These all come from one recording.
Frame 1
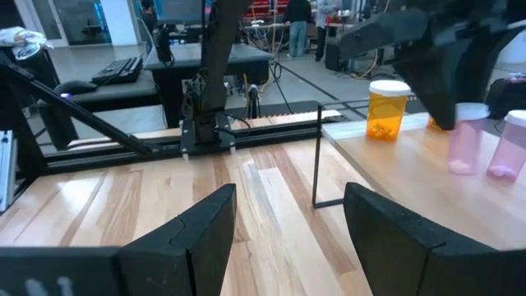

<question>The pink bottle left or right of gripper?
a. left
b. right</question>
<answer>b</answer>
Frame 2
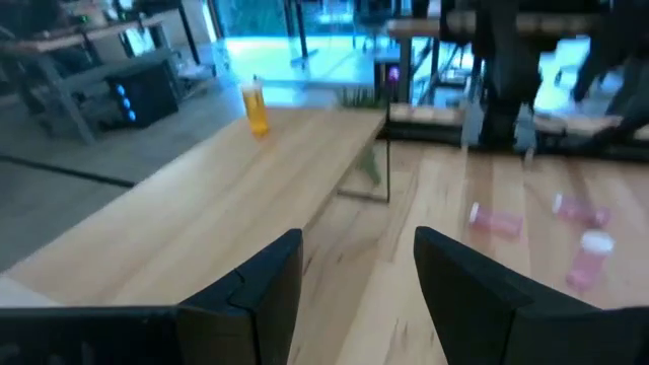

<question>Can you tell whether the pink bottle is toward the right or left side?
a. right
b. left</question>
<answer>a</answer>
